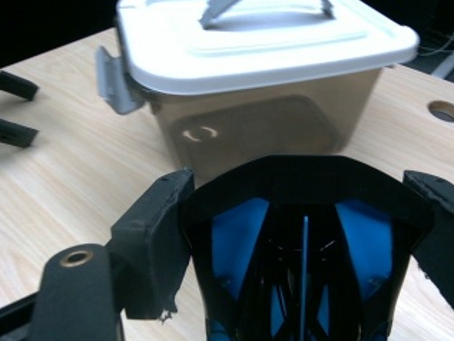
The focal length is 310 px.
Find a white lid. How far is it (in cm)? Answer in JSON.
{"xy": [274, 43], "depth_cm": 24.1}
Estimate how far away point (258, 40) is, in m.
0.24
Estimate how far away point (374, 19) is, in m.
0.29
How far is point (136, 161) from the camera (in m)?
0.34
